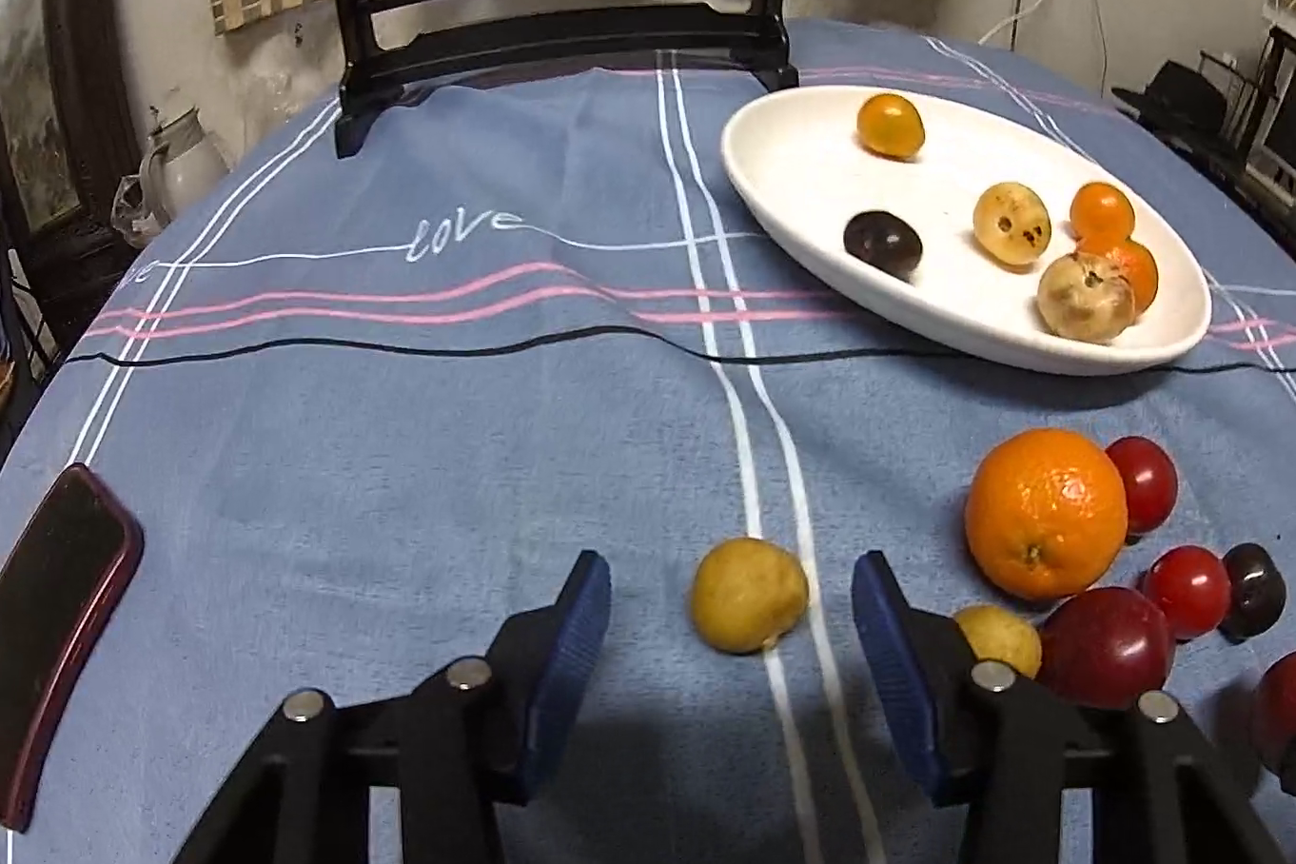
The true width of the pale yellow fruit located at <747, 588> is 2.7 cm.
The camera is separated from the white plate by 28.5 cm.
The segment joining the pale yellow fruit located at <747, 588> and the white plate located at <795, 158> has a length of 23.7 cm.
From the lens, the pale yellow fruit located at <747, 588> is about 12.4 cm away.
